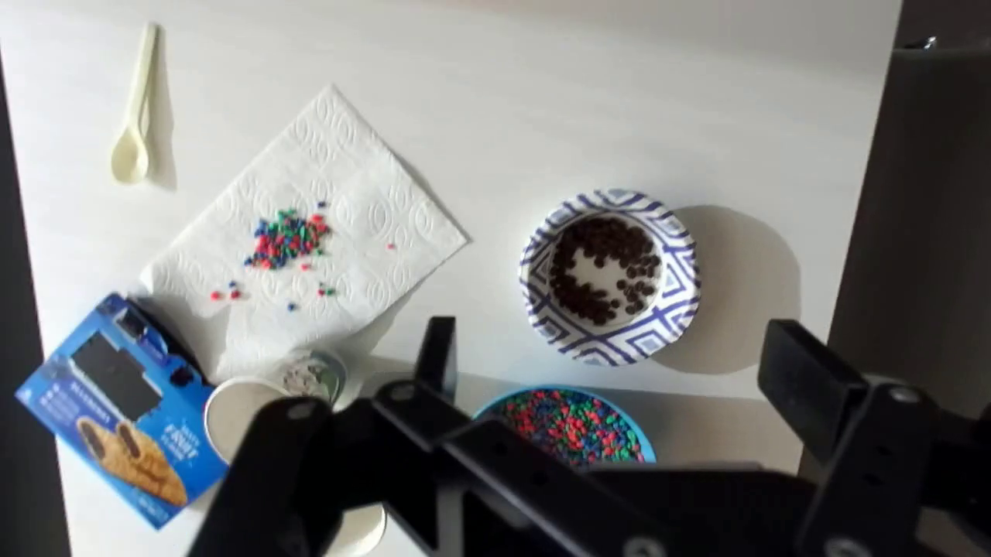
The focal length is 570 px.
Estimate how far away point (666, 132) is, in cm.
46.4
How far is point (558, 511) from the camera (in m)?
0.076
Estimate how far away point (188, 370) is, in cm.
55.1
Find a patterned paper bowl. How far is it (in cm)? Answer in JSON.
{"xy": [617, 343], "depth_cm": 48.7}
